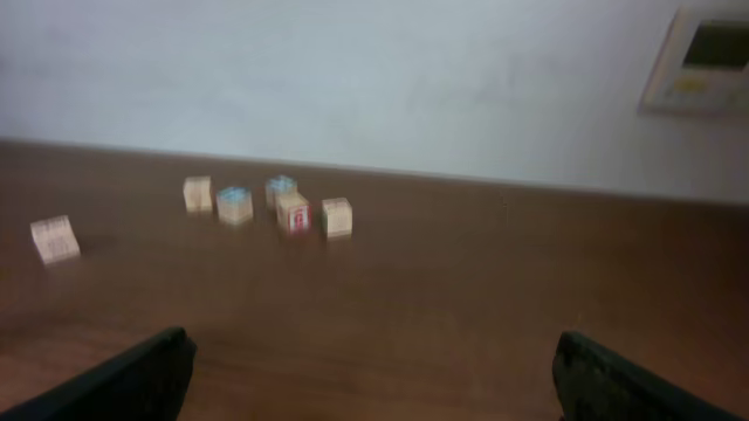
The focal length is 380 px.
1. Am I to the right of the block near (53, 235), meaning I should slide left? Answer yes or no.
Yes.
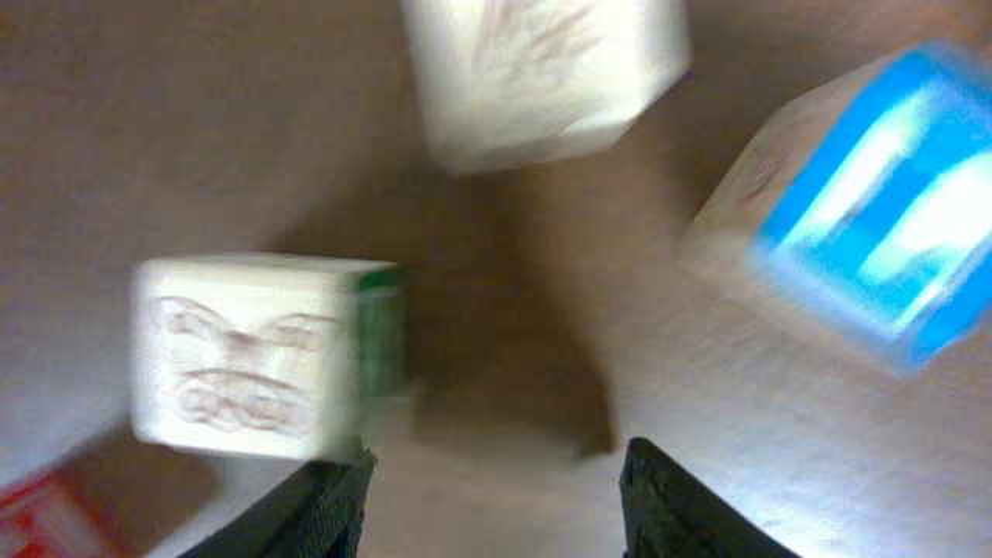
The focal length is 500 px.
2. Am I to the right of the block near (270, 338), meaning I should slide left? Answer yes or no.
Yes.
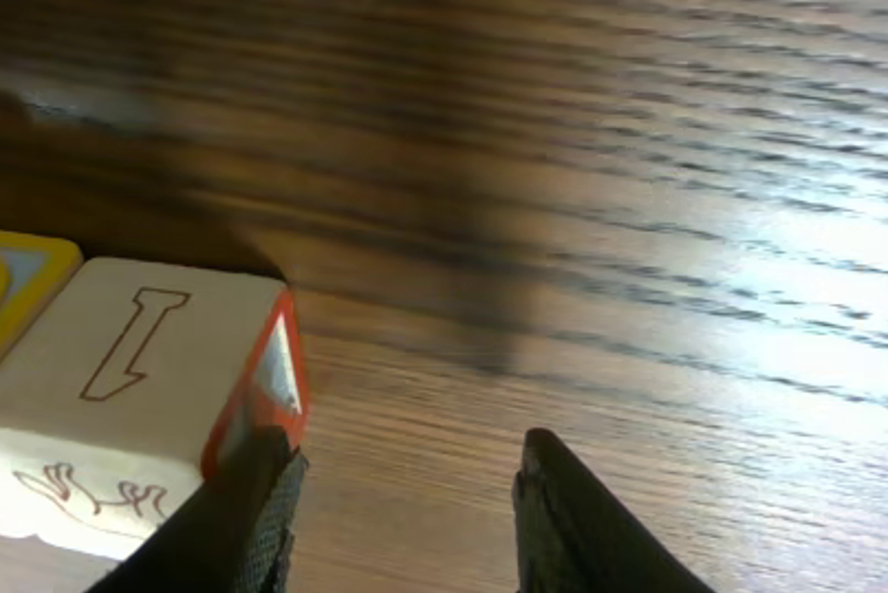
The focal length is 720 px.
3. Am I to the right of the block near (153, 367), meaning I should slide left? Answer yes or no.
Yes.
